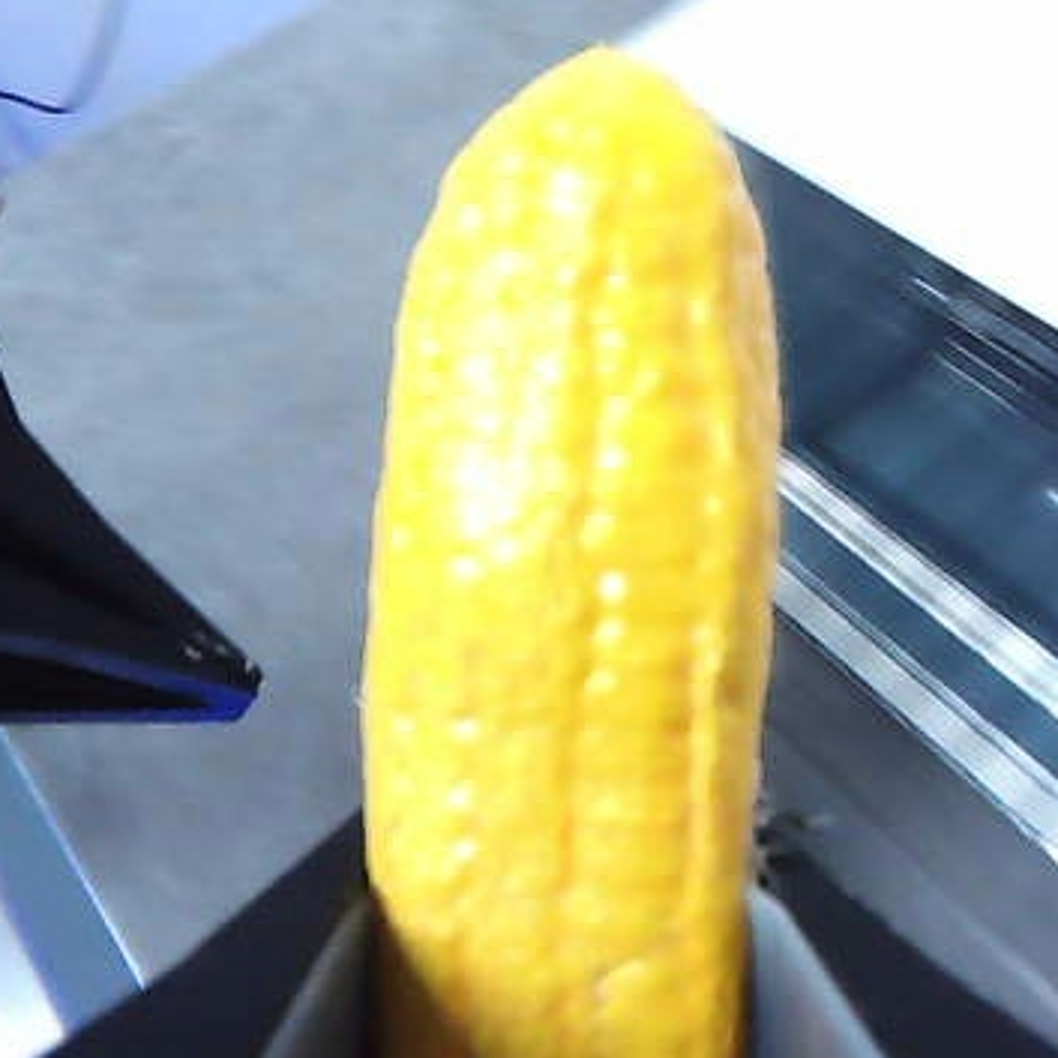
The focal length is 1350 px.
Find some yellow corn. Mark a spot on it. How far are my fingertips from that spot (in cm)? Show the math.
Where the fingertips would meet: at (558, 843), depth ≈ 13.4 cm
Yellow corn: at (579, 561), depth ≈ 9.8 cm
Ahead = object depth - fingertip depth = 9.8 - 13.4 = -3.6 cm
Right of the fingertips ≈ 0.2 cm
Down from the fingertips ≈ -2.7 cm
Straight-line distance = √(ahead² + right² + down²) = √((-3.6)² + 0.2² + (-2.7)²) = 4.5 cm
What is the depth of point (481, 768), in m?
0.10
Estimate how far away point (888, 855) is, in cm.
44.2
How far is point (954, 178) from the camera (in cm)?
31.6
